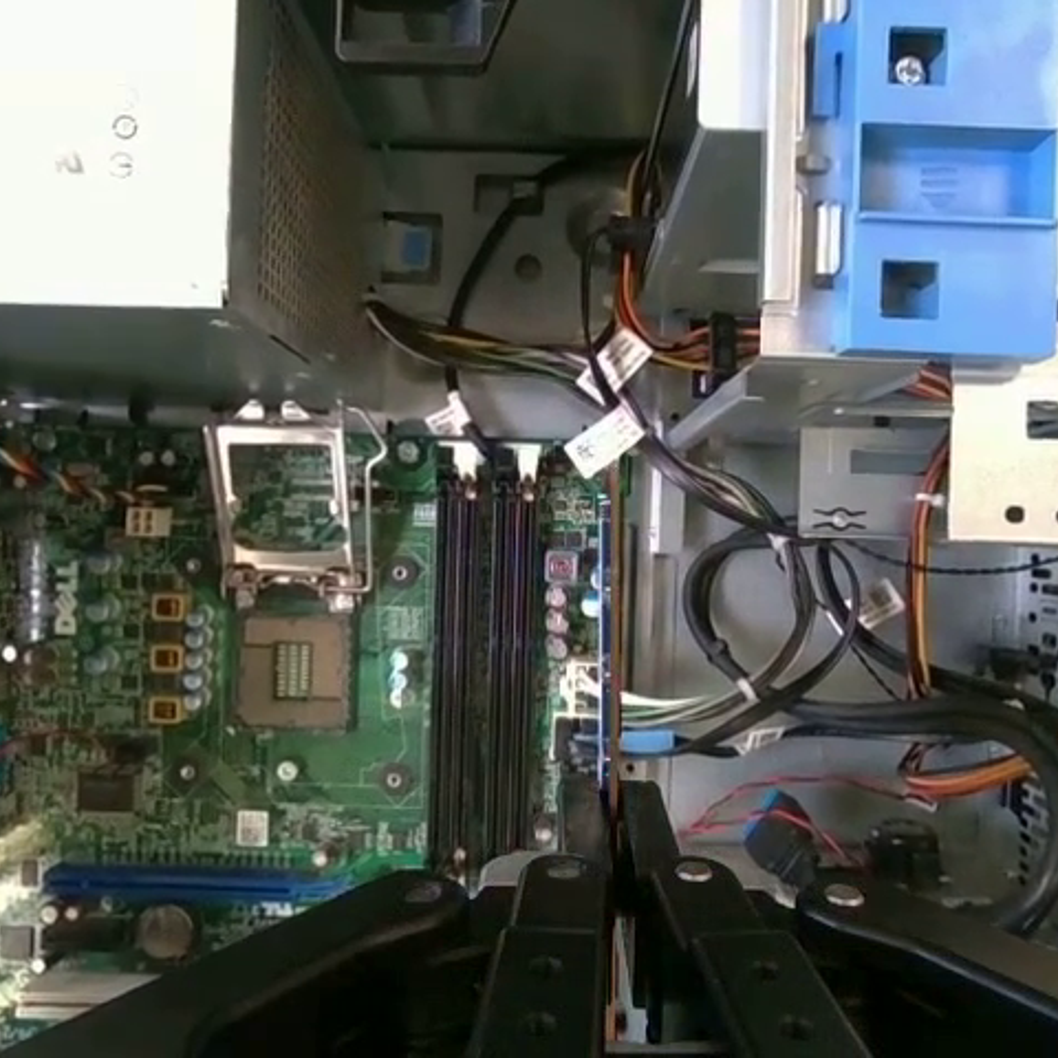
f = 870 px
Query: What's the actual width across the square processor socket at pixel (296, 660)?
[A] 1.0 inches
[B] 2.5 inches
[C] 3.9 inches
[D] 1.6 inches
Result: [D] 1.6 inches
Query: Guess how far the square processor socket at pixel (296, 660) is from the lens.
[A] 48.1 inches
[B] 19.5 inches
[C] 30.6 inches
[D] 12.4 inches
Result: [D] 12.4 inches
